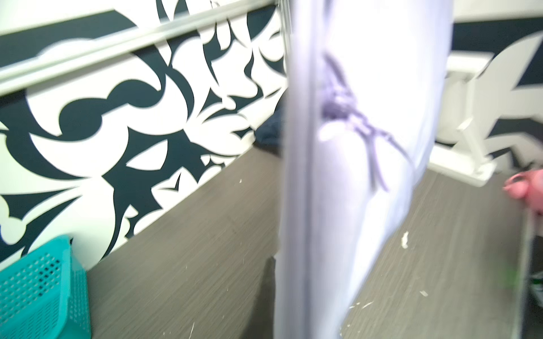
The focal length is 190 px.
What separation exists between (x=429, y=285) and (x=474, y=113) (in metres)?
0.421

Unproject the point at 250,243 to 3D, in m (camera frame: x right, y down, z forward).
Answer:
(-0.067, 0.184, 0.456)

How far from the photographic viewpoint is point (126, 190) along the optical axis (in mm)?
537

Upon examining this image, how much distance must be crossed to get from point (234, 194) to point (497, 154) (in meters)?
0.712

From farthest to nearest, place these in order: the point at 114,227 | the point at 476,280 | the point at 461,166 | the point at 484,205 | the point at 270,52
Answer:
the point at 270,52
the point at 114,227
the point at 461,166
the point at 484,205
the point at 476,280

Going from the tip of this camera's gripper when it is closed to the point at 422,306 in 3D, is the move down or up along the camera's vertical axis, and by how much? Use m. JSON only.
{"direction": "down", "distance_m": 0.172}

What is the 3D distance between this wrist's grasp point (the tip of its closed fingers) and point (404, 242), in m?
0.403

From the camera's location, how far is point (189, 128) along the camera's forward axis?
0.606m

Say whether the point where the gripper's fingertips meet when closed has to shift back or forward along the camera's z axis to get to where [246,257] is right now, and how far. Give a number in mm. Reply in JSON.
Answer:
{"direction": "forward", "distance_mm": 339}

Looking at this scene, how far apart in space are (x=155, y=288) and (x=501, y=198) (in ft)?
2.553

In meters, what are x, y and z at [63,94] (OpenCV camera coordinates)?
(-0.455, -0.134, 0.401)

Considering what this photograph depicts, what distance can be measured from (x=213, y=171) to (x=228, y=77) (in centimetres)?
31.7

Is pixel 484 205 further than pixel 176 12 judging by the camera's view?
No

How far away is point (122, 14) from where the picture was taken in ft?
1.386

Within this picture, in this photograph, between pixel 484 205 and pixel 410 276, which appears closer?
pixel 410 276

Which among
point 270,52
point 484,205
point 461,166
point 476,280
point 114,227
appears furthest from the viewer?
point 270,52

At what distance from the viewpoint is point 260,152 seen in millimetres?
714

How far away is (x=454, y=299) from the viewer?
12.24 inches

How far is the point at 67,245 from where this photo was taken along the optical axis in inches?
16.95

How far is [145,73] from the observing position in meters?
0.486

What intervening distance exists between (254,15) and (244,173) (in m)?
0.496

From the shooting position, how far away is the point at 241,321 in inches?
13.74

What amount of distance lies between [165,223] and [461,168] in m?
0.796

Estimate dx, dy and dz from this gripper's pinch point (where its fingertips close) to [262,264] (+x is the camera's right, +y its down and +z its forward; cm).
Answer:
(-3.5, 15.8, 32.1)

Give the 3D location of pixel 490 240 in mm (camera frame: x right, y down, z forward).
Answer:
(399, 139, 357)

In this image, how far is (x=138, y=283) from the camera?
444 millimetres

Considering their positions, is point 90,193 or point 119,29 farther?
point 90,193
